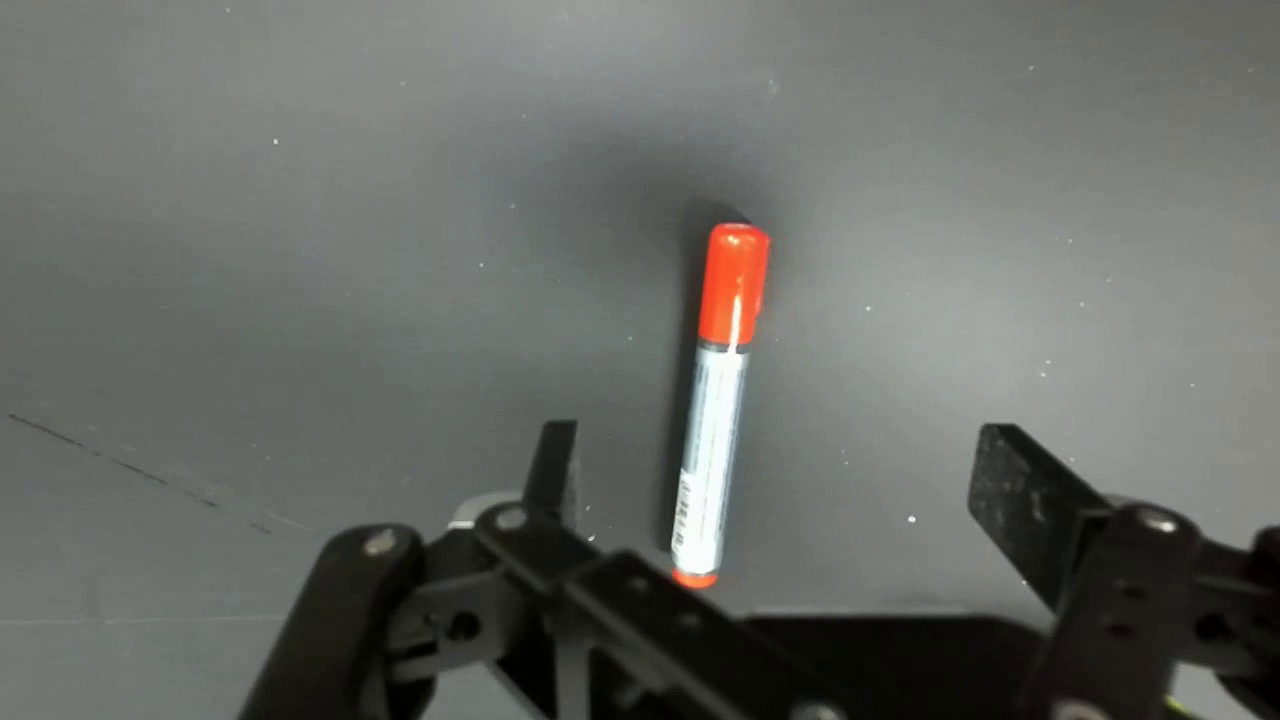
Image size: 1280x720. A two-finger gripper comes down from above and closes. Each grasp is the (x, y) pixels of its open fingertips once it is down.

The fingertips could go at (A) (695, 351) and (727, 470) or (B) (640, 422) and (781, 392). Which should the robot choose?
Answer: B

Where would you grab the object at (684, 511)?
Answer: [[655, 403], [768, 412]]

